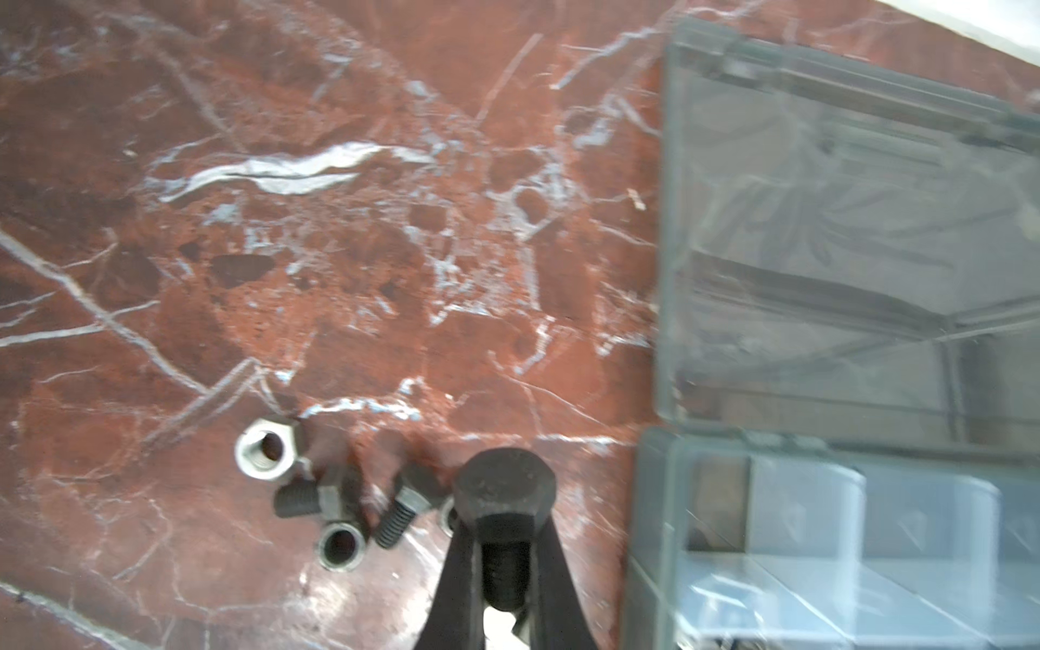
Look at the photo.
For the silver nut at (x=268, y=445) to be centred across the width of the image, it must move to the right.
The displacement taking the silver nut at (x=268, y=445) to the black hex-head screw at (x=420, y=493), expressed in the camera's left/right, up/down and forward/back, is 74 mm right, 17 mm down and 9 mm back.
